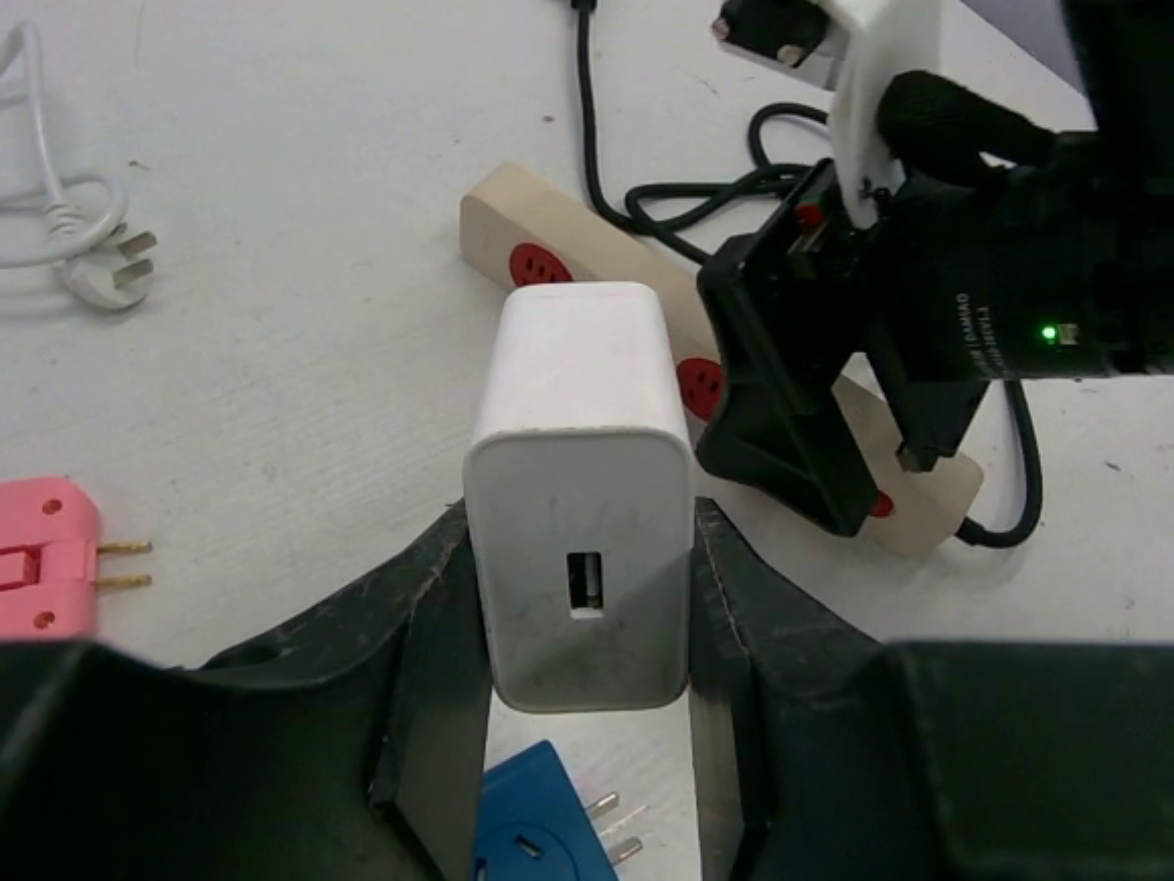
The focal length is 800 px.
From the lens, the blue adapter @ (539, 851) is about 203 mm away.
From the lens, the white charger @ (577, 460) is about 107 mm away.
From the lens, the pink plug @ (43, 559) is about 257 mm away.
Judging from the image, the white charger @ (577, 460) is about 73 mm long.
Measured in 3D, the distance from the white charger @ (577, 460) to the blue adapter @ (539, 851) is 143 mm.
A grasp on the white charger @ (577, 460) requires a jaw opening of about 31 mm.
